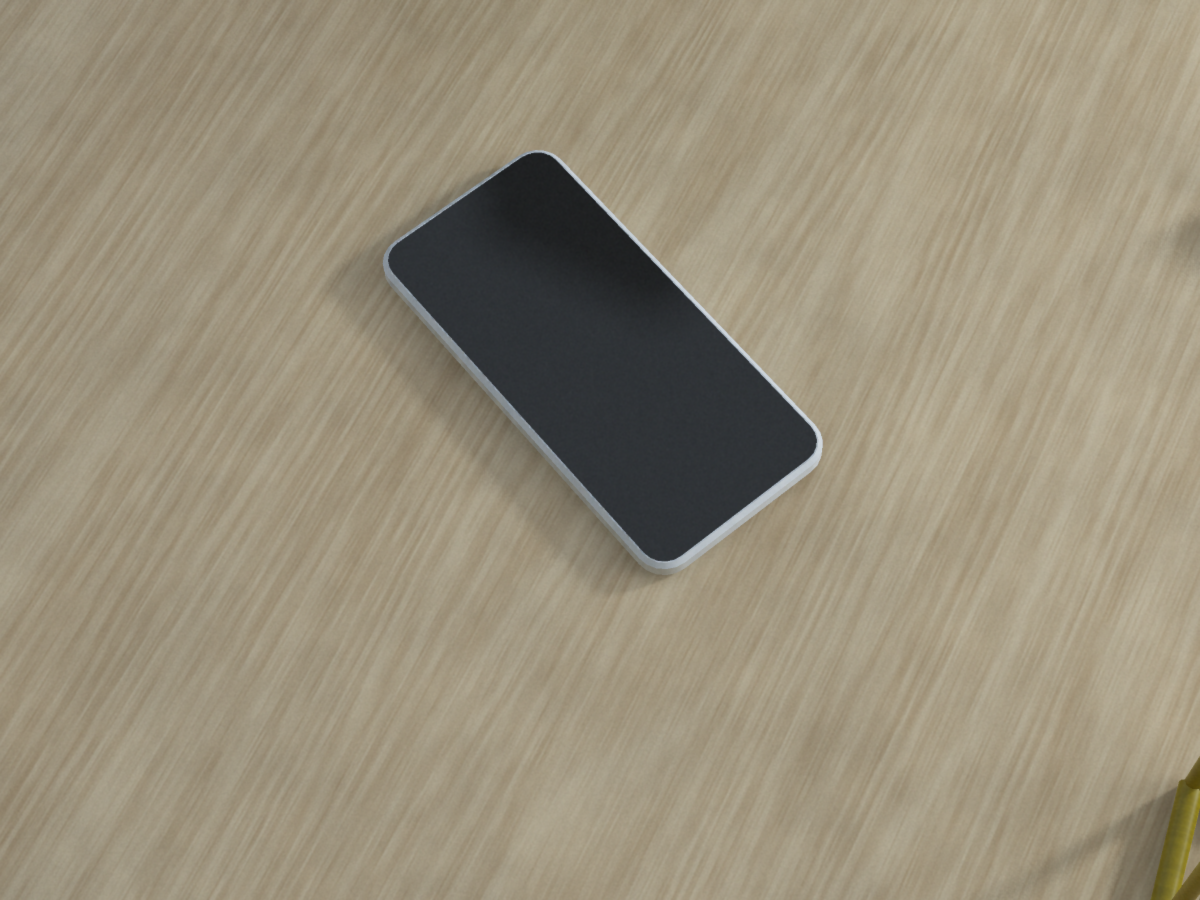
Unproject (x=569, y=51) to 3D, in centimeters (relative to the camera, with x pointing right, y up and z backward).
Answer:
(-1.1, 14.5, -86.9)

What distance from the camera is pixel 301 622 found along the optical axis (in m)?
0.774

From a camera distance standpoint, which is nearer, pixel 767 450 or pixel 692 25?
pixel 767 450

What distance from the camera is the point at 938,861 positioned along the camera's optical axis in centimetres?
73.6

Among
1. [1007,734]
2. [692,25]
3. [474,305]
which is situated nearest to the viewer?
[1007,734]

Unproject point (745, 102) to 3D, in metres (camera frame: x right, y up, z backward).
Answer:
(0.052, 0.125, -0.858)

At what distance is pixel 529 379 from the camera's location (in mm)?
802

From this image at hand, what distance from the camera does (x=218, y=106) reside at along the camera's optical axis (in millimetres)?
862

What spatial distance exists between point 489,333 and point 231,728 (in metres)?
0.159

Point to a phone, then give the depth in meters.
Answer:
(603,361), 0.804 meters

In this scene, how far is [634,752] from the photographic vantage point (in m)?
0.753

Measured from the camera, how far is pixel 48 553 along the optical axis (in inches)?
30.97

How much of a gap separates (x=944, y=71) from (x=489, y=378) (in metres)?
0.205

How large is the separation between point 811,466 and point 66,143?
0.962 ft

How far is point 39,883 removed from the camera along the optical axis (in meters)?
0.738

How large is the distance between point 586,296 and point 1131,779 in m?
0.241

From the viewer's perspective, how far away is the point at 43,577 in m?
0.783

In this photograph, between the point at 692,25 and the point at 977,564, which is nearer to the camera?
the point at 977,564
